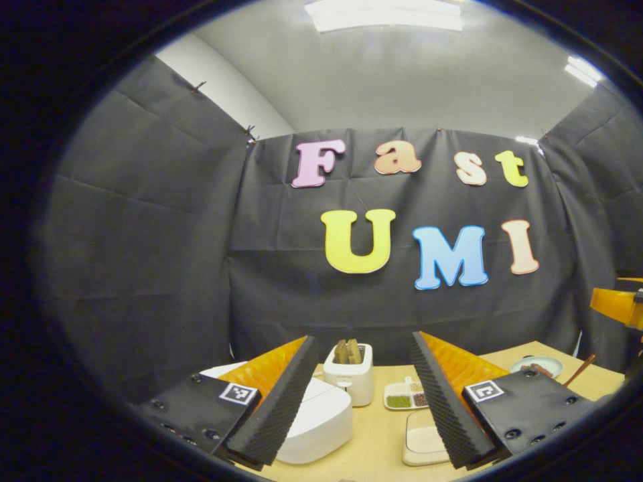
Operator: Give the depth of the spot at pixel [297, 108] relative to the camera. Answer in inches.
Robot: 92.4 in
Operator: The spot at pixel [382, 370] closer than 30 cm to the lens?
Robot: nope
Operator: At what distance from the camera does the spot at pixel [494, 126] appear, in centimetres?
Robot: 161.4 cm
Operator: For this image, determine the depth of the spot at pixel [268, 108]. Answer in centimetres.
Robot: 222.7 cm
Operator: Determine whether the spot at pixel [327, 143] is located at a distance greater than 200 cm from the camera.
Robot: nope
